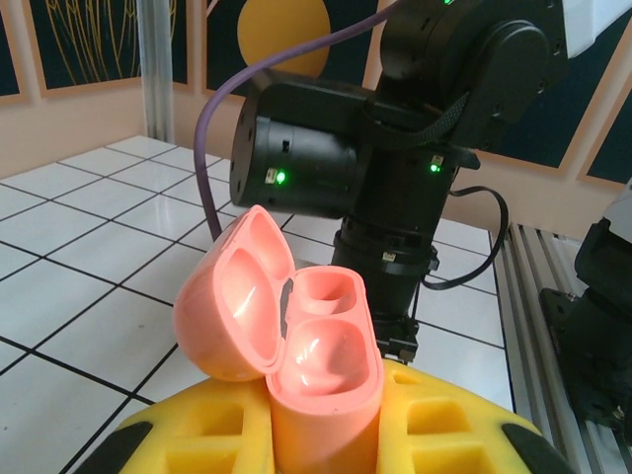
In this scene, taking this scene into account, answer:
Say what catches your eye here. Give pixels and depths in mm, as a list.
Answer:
- pink charging case (317,348): 80 mm

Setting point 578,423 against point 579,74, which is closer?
point 578,423

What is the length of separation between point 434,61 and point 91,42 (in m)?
0.667

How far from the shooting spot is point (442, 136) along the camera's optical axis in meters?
0.186

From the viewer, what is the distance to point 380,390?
0.068 metres

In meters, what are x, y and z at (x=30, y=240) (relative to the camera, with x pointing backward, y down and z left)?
(-0.447, 0.001, 0.328)

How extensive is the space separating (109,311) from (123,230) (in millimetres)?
152

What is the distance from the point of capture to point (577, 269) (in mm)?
392

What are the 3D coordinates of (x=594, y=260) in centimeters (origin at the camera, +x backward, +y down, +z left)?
(-37.0, 2.0, -26.9)

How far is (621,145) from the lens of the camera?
23.42 inches

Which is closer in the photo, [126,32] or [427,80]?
[427,80]

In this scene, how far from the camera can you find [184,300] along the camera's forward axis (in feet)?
0.214

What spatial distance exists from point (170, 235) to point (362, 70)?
428mm

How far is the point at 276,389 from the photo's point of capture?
0.067 m

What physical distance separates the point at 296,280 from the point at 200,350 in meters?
0.039

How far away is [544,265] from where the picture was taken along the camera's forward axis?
0.582m

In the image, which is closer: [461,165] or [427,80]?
[427,80]

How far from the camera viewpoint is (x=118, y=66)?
70.1 centimetres
